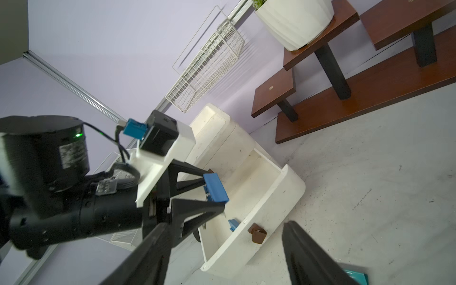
**Question:** How long is a straight line from the fingertips to the open drawer near column 276, row 197?
A) 9.9 inches
B) 2.2 inches
C) 4.7 inches
**Answer:** A)

